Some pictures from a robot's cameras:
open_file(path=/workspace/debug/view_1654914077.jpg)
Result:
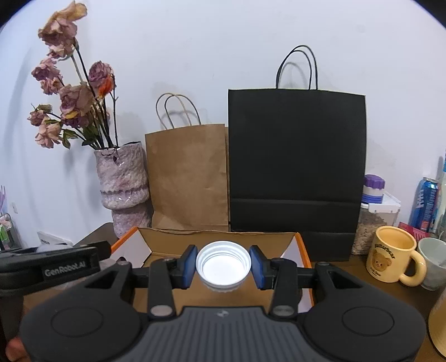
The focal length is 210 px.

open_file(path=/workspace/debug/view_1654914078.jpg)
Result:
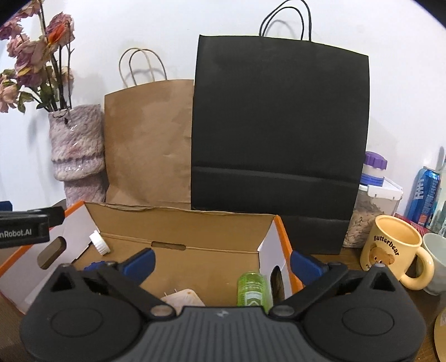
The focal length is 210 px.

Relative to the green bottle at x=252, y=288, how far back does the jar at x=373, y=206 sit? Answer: Along the optical axis, the jar at x=373, y=206 lies beyond the green bottle at x=252, y=288 by 68 millimetres.
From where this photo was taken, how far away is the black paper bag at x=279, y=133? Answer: The distance from the camera to the black paper bag at x=279, y=133 is 265 millimetres.
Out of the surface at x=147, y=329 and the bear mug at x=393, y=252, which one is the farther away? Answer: Of the surface at x=147, y=329 and the bear mug at x=393, y=252, the one with the larger depth is the bear mug at x=393, y=252.
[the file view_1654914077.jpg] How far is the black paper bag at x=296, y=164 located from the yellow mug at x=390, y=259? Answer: As the crow flies, the black paper bag at x=296, y=164 to the yellow mug at x=390, y=259 is 253 millimetres.
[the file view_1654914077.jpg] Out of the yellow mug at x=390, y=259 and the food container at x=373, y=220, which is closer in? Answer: Comparing the yellow mug at x=390, y=259 and the food container at x=373, y=220, the smaller distance from the camera belongs to the yellow mug.
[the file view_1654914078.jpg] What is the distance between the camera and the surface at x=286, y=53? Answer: The camera sees the surface at x=286, y=53 at a depth of 220 millimetres.
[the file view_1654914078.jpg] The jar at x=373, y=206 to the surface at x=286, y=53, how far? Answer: The Euclidean distance from the jar at x=373, y=206 to the surface at x=286, y=53 measures 276 millimetres.
